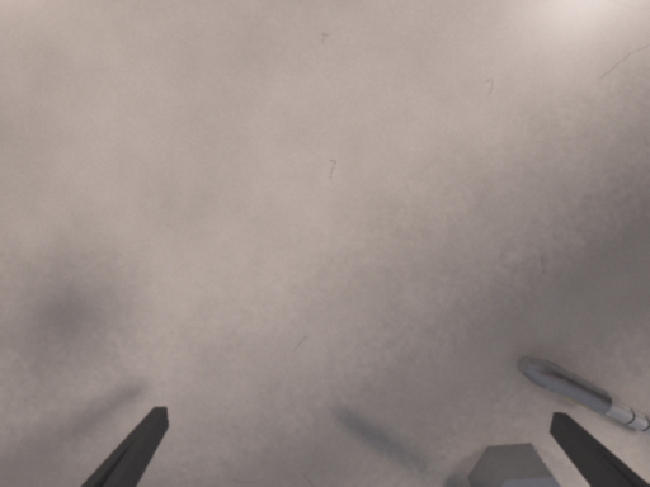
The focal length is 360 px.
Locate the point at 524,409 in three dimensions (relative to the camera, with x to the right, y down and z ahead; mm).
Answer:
(85, 70, 151)

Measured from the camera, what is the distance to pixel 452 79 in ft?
0.391

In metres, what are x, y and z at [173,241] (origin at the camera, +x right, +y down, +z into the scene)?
(-0.058, -0.001, 0.136)

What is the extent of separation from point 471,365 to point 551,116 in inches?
3.89

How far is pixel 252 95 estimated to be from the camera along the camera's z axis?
4.81 inches

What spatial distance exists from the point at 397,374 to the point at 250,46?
0.447 ft

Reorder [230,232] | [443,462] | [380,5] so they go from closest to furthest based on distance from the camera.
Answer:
[380,5]
[230,232]
[443,462]

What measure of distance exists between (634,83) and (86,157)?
191 mm

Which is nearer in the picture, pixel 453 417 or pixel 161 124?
pixel 161 124

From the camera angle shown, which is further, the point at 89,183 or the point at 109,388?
the point at 109,388

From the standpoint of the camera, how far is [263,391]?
0.500ft

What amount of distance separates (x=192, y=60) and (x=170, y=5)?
0.056 feet

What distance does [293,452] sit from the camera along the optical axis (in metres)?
0.160

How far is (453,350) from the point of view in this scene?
0.145m

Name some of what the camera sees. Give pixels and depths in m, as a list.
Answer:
- plug (579, 392): 0.137 m

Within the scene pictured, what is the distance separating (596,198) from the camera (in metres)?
0.128

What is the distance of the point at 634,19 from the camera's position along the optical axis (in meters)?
0.113

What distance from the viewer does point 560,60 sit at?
11.7cm
